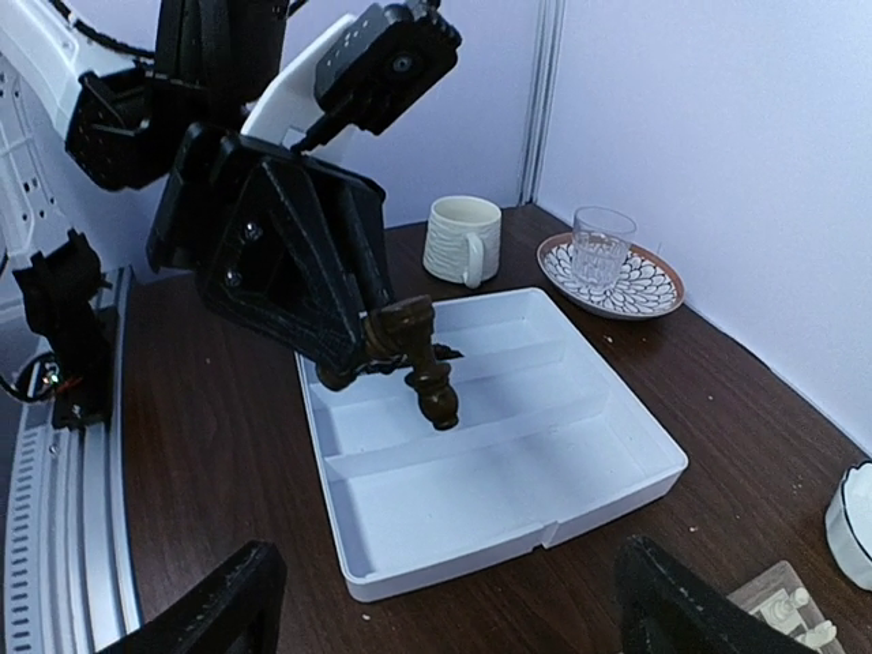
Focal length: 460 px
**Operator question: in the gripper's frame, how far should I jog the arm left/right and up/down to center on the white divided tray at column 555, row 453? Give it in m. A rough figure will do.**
0.09 right / 0.17 down

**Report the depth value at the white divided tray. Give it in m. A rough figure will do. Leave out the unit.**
0.38

